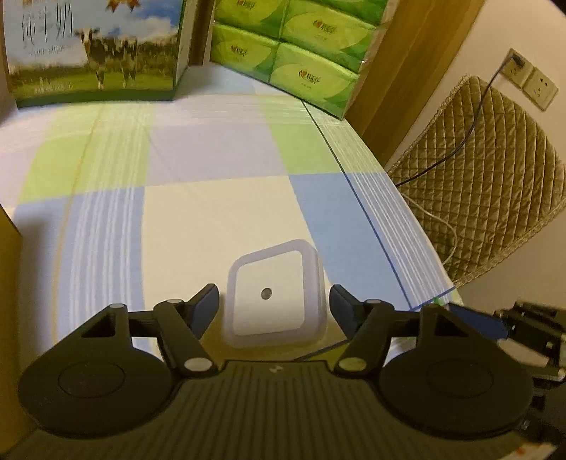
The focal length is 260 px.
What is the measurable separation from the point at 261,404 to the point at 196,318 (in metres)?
0.07

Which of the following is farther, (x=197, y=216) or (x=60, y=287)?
(x=197, y=216)

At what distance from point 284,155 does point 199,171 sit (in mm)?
100

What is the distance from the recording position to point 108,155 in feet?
0.74

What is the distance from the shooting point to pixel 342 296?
0.12 metres

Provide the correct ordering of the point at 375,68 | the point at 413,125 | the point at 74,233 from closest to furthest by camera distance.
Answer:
the point at 74,233
the point at 375,68
the point at 413,125

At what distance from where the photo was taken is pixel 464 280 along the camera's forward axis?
1.806ft

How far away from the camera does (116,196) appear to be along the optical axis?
0.672ft

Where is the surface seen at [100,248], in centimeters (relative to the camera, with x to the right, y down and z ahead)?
(-13.8, 1.9, 17.5)

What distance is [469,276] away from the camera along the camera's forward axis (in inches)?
21.17

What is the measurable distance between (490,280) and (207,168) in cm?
78.3

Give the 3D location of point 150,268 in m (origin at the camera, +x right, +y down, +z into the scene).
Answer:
(-0.094, 0.033, 0.180)

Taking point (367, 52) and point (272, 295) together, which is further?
point (367, 52)

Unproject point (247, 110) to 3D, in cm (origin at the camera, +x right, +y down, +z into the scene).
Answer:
(-3.8, -15.2, 32.9)

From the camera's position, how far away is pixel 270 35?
0.33m

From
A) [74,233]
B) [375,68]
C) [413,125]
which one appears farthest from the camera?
[413,125]

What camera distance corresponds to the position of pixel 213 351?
159 mm

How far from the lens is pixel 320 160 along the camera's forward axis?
1.006ft

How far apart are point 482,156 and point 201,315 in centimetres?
69.7

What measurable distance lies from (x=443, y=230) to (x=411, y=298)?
499mm

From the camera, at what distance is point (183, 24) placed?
0.741 ft

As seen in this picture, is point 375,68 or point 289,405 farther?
point 375,68

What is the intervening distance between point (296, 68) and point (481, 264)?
610mm
